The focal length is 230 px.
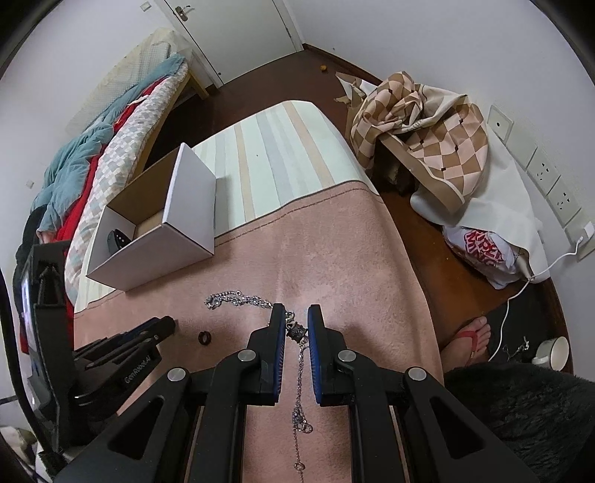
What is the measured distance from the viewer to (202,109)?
5.155 ft

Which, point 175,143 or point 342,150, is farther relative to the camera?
point 175,143

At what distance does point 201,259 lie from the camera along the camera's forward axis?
22.7 cm

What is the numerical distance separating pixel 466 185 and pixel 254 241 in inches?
18.67

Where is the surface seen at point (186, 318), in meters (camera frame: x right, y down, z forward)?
(-0.111, 0.066, 0.207)

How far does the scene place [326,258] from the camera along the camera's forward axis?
185mm

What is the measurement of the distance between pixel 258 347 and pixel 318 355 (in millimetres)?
24

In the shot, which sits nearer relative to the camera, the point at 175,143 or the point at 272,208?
the point at 272,208

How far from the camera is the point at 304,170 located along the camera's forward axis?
9.05 inches

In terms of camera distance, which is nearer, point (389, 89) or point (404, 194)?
point (389, 89)

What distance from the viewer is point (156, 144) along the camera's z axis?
5.220 feet

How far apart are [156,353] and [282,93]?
1.543 m

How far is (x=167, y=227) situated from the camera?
169 mm

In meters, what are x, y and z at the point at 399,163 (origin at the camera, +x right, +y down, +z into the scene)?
(0.282, -0.243, 0.545)

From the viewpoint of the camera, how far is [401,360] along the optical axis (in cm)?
13.5

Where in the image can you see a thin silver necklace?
[299,401]

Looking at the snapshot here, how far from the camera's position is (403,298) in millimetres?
158
